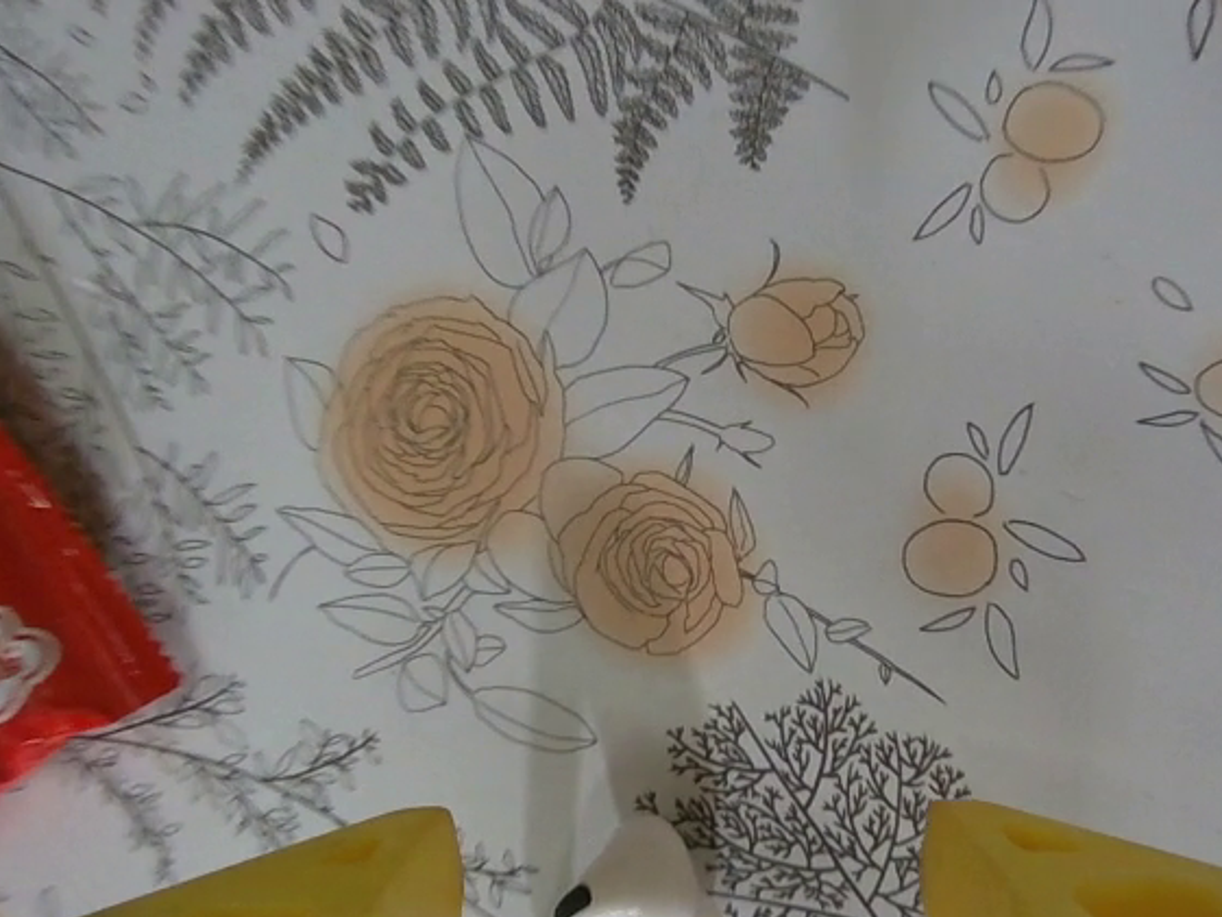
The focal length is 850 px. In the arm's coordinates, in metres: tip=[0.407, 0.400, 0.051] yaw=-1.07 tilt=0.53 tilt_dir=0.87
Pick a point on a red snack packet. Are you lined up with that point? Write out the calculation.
Red snack packet: pixel (72, 658)
Spot straight below the gripper: (735, 775)
Gap right in the image ≈ -0.103 m
Gap up in the image ≈ 0.018 m
Image right, in the arm's axes = (cos(yaw), sin(yaw)) = (cos(-1.07), sin(-1.07)) = (0.480, -0.877)
Image up, in the arm's axes = (-sin(yaw), cos(yaw)) = (0.877, 0.480)
Move = gap right * image right + gap up * image up = -0.103 * (0.480, -0.877) + 0.018 * (0.877, 0.480) = (-0.034, 0.099) m
Goal = tip + move = (0.407, 0.400) + (-0.034, 0.099) = (0.373, 0.499) m
Distance to move = sqrt((-0.034)^2 + 0.099^2) = 0.105 m
Lined up (within 0.02 m)? 0.105 >= 0.02, so no
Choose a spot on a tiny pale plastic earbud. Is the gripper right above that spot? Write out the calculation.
Tiny pale plastic earbud: pixel (639, 894)
Spot straight below the gripper: (735, 775)
Gap right in the image ≈ -0.012 m
Gap up in the image ≈ -0.013 m
Image right, in the arm's axes = (cos(yaw), sin(yaw)) = (cos(-1.07), sin(-1.07)) = (0.480, -0.877)
Image up, in the arm's axes = (-sin(yaw), cos(yaw)) = (0.877, 0.480)
Move = gap right * image right + gap up * image up = -0.012 * (0.480, -0.877) + (-0.013) * (0.877, 0.480) = (-0.017, 0.004) m
Goal = tip + move = (0.407, 0.400) + (-0.017, 0.004) = (0.390, 0.404) m
Distance to move = sqrt((-0.017)^2 + 0.004^2) = 0.017 m
Lined up (within 0.02 m)? 0.017 < 0.02, so yes
